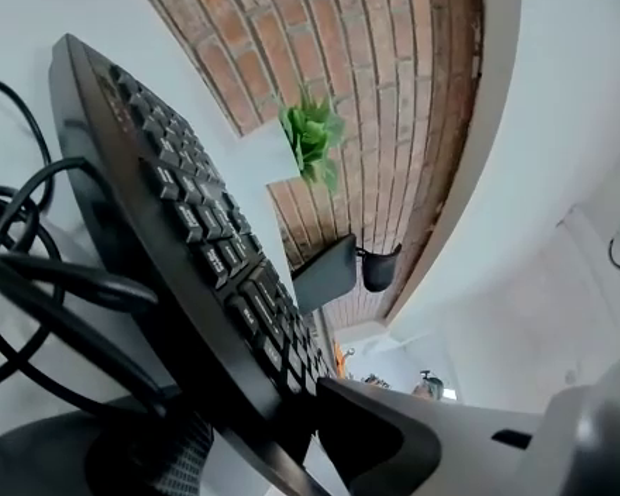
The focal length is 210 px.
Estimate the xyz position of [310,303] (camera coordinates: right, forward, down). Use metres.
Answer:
(0.008, 1.037, 0.273)

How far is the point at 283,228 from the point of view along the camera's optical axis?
0.811 m

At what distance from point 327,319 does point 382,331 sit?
1.408m

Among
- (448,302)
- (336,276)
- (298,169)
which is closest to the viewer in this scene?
(298,169)

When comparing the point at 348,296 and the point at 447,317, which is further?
the point at 447,317

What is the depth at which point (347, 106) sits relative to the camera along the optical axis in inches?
19.92

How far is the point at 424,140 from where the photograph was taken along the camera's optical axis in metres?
0.646

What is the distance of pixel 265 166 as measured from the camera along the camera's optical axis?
1.061ft

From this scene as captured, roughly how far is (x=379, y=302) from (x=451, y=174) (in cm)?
146.3

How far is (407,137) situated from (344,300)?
1.319 meters

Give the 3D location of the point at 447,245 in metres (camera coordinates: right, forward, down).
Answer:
(0.662, 0.989, -0.025)

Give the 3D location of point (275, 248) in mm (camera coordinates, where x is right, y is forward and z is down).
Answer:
(-73, 454, 1)

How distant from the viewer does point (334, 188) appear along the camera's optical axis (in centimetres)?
39.0

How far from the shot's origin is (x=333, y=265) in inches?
35.03

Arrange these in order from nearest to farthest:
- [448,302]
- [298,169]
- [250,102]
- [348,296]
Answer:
[298,169] < [250,102] < [348,296] < [448,302]

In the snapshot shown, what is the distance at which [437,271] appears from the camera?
125.4 centimetres

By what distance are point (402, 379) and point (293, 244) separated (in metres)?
3.684

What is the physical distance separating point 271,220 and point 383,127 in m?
0.415

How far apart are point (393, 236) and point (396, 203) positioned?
24.4 centimetres

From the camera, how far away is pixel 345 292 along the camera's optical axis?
1.206 meters

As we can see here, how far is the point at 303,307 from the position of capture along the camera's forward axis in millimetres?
1030

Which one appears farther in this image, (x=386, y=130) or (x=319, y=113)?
(x=386, y=130)

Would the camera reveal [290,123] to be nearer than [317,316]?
Yes
